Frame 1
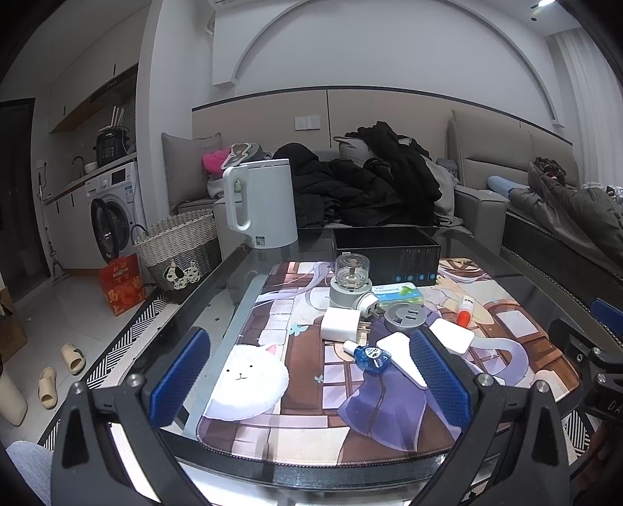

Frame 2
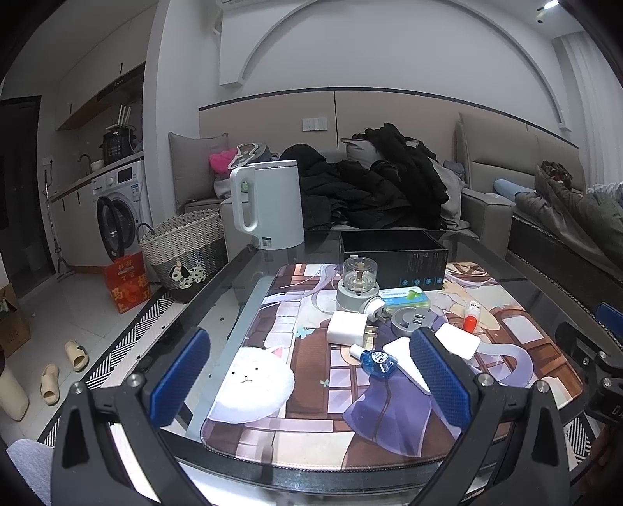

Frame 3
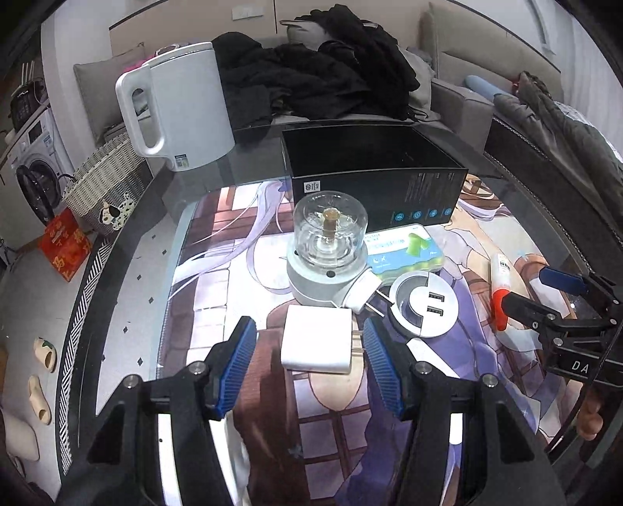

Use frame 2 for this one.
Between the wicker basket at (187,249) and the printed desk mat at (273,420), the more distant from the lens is the wicker basket.
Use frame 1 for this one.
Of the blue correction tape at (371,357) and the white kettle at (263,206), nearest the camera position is the blue correction tape.
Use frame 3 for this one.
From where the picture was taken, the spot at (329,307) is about 16 centimeters away.
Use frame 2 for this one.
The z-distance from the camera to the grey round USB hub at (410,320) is 28 centimeters.
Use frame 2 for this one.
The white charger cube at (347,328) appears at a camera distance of 26 centimeters.
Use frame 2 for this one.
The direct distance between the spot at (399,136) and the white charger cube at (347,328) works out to 120 centimeters.
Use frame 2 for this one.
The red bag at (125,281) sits 107 centimeters from the camera.
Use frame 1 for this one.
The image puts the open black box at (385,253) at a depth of 35 centimeters.
